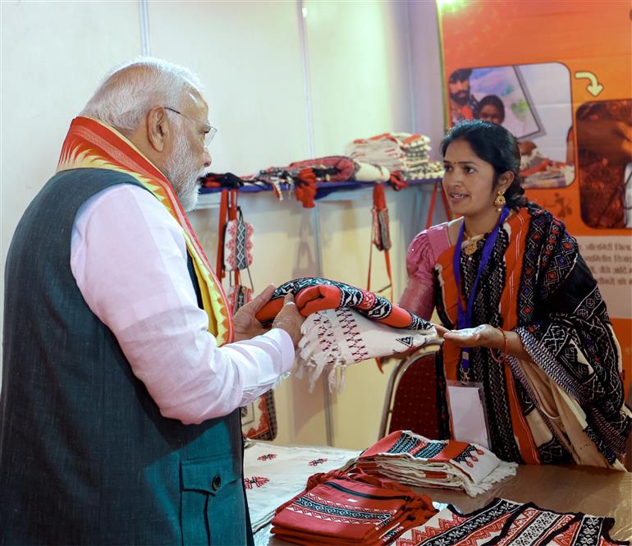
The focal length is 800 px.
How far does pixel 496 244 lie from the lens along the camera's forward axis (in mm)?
2502

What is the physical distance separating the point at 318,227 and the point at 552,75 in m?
1.69

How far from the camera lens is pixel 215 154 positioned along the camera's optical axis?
3393 mm

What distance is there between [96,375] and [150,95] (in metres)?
0.52

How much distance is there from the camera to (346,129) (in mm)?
4609

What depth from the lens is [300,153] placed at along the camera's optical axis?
13.5 ft

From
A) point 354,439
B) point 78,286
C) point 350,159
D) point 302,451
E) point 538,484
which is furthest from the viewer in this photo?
point 354,439

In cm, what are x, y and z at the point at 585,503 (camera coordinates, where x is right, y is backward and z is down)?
(65, -193, 56)

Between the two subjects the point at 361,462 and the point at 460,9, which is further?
the point at 460,9

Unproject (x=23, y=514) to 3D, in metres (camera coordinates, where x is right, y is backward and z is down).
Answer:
(-0.51, -1.38, 0.42)

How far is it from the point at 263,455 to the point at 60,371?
49.4 inches

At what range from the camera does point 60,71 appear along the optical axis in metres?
2.65

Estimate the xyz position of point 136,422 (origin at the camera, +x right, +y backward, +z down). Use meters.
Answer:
(-0.30, -1.33, 0.25)

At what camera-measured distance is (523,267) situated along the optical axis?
2424mm

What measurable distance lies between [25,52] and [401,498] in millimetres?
1778

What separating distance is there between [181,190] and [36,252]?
0.36 metres

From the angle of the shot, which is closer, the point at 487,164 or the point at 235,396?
the point at 235,396

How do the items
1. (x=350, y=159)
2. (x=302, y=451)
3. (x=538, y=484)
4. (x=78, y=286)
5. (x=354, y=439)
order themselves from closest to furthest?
(x=78, y=286) < (x=538, y=484) < (x=302, y=451) < (x=350, y=159) < (x=354, y=439)

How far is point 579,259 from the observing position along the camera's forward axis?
2.41 metres

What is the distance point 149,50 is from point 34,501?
2082 millimetres

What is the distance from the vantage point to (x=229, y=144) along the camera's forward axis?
3506mm

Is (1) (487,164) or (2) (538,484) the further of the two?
(1) (487,164)

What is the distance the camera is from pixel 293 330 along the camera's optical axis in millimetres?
1607
